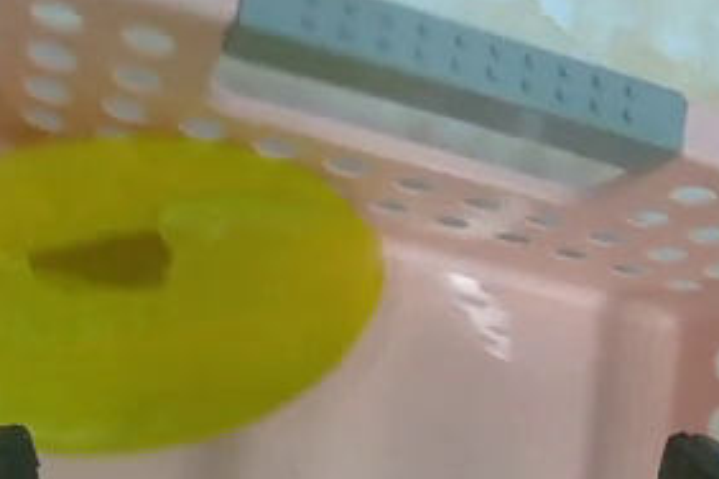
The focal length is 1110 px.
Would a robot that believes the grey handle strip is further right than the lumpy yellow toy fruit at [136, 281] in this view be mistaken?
No.
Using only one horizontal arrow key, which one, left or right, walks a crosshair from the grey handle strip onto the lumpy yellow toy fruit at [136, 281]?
Left.
